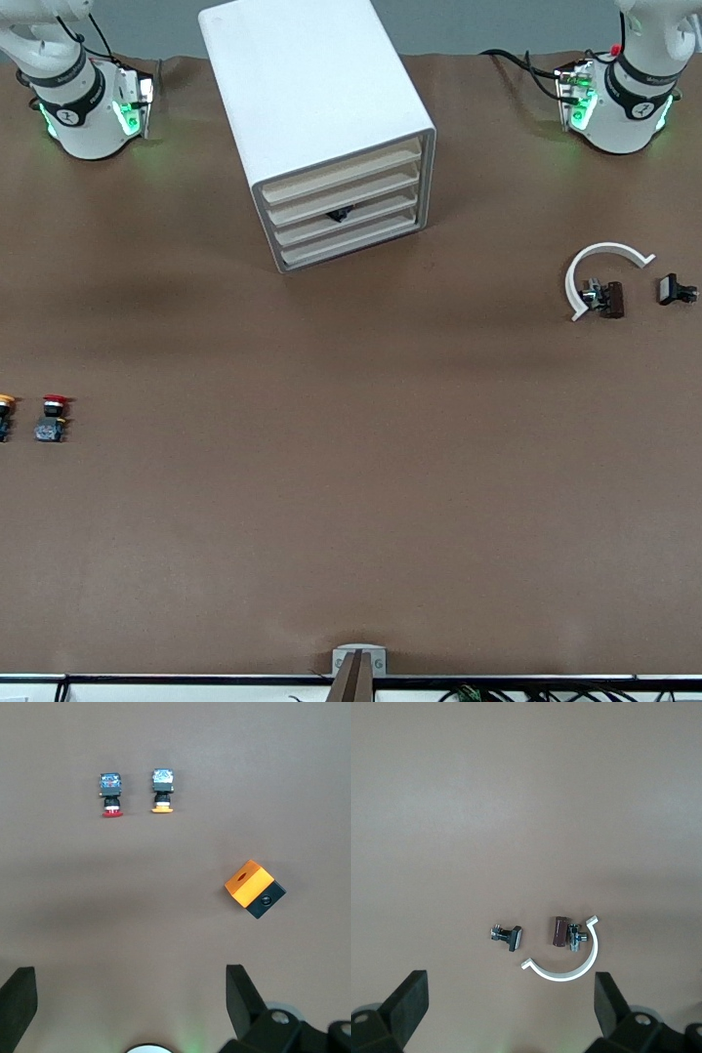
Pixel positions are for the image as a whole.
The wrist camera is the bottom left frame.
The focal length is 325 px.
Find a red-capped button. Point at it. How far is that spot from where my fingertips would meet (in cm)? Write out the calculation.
Where the fingertips would meet: pixel (131, 971), depth: about 16.4 cm
Red-capped button: pixel (109, 793), depth: about 58.6 cm
Forward = object depth - fingertip depth = 58.6 - 16.4 = 42.2 cm
Right of the fingertips: about -6.6 cm
Down from the fingertips: about -16.9 cm
Straight-line distance = sqrt(forward^2 + right^2 + down^2) = sqrt(42.2^2 + (-6.6)^2 + (-16.9)^2) = 45.9 cm
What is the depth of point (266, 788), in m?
0.602
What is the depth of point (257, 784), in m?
0.601
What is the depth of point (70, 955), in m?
0.672
